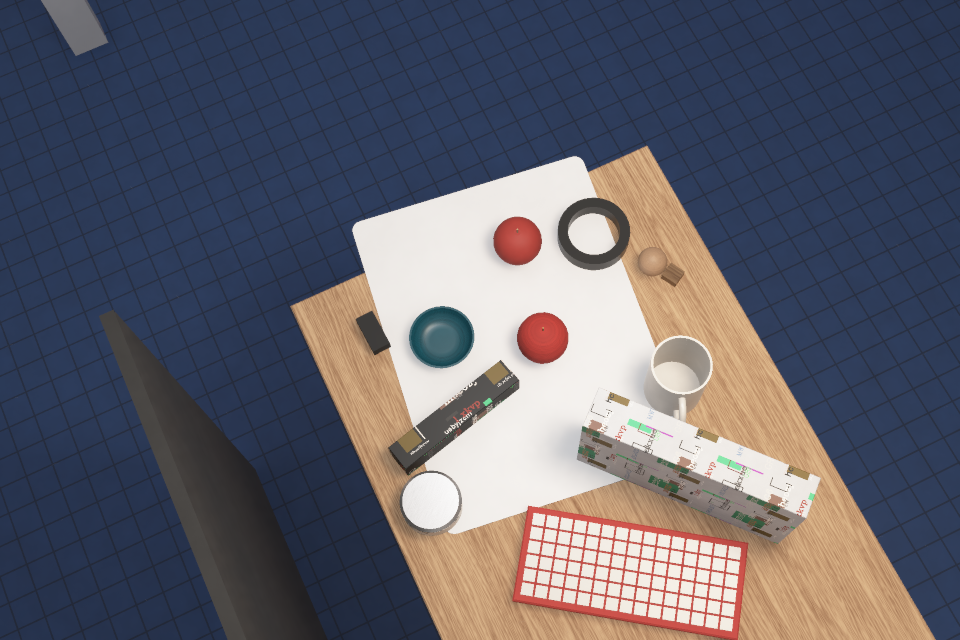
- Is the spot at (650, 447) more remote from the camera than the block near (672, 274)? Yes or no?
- no
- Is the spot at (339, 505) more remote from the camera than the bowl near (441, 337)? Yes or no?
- yes
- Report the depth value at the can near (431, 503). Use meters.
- 1.74 m
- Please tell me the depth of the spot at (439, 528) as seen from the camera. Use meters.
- 1.73 m
